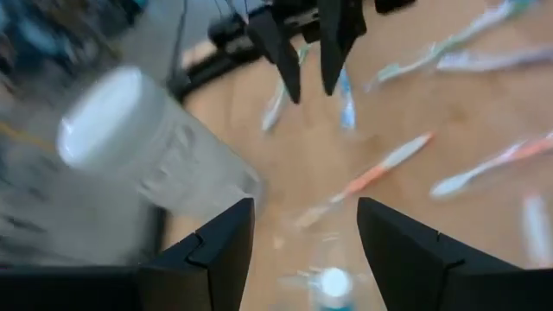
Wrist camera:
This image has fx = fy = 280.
The depth at point 123,216 is 1.966 metres.
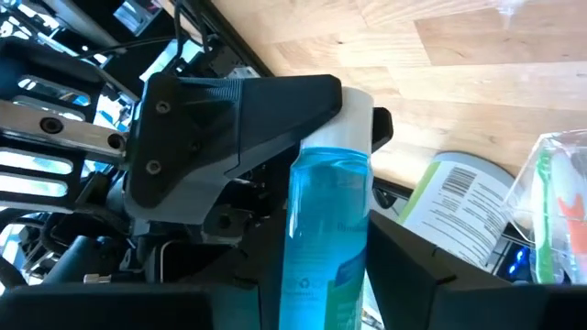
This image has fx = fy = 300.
The depth at point 548,121 is 0.232 metres.
